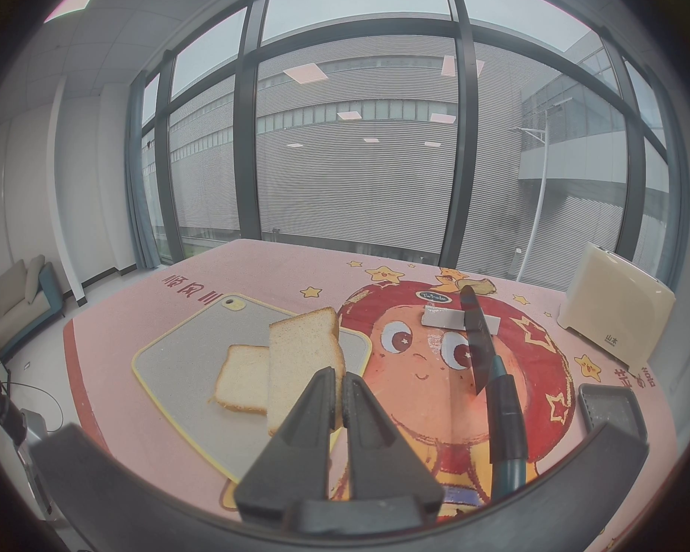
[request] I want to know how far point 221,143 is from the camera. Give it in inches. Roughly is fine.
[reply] ~51 inches
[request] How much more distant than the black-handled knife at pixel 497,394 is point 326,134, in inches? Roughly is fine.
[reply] ~39 inches
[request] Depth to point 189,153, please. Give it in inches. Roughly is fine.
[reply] ~57 inches
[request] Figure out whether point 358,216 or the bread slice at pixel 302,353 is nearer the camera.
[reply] the bread slice at pixel 302,353
